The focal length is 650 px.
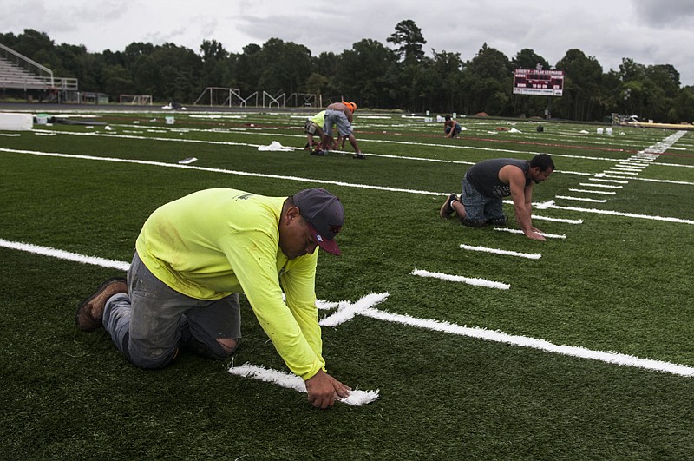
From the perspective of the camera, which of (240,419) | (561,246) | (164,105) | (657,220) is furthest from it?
(164,105)

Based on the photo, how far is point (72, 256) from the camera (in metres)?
4.83

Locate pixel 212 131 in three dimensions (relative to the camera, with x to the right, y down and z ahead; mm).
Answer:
(-4051, -2970, 19484)

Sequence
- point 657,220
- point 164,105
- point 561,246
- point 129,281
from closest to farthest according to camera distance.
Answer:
point 129,281 < point 561,246 < point 657,220 < point 164,105

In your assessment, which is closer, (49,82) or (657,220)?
(657,220)

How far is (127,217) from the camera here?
627cm

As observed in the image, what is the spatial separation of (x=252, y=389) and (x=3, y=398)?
1041 mm

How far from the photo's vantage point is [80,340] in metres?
3.38

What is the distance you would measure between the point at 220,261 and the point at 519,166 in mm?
4152

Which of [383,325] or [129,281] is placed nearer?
[129,281]

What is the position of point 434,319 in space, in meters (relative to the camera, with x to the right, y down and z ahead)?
(0.51, 0.53, 3.83)

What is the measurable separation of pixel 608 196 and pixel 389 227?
4377mm

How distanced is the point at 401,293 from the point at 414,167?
25.9ft

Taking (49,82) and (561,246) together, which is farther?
(49,82)

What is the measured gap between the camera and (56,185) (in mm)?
7953

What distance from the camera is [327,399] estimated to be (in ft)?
8.58

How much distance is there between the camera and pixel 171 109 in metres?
43.6

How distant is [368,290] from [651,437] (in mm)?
2113

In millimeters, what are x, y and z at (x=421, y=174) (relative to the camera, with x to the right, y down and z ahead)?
(1256, -955, 10984)

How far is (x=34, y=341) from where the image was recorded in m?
3.32

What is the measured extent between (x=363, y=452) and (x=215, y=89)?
78570 millimetres

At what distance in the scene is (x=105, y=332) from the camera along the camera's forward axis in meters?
3.52

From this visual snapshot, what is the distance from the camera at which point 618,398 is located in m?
2.94
